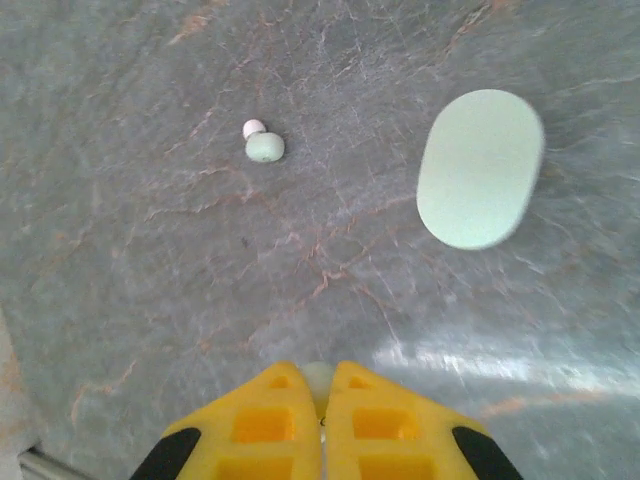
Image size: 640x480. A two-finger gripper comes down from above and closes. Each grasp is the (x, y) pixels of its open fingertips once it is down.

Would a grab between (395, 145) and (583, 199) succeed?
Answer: Yes

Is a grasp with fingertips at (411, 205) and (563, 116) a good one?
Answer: Yes

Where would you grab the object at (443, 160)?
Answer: [[408, 152], [565, 190]]

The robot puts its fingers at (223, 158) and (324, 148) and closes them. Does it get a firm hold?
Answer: Yes

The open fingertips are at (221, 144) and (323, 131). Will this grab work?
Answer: Yes

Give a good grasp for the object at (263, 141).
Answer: [[266, 100], [270, 180]]

